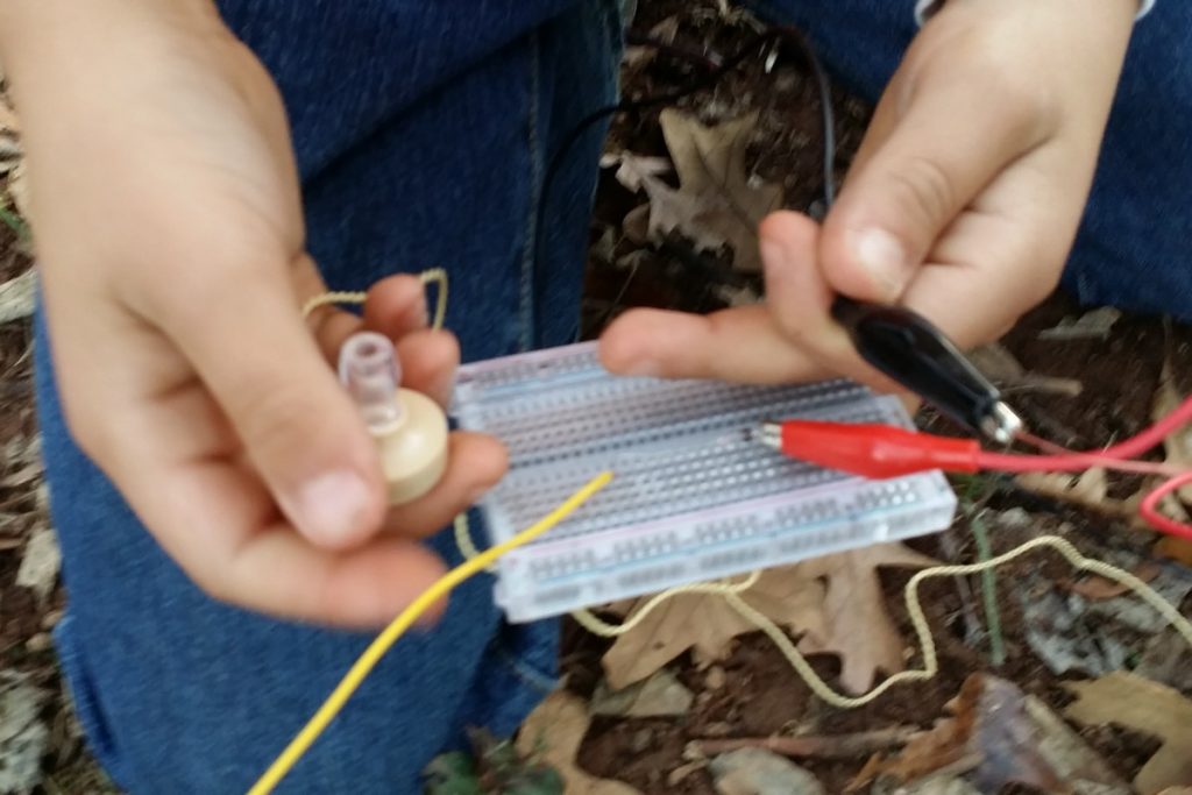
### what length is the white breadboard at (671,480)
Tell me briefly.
close to 3.3 in

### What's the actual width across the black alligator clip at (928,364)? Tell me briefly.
Looks like 0.4 in.

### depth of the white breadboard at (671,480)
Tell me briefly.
The white breadboard at (671,480) sits about 11.7 in away.

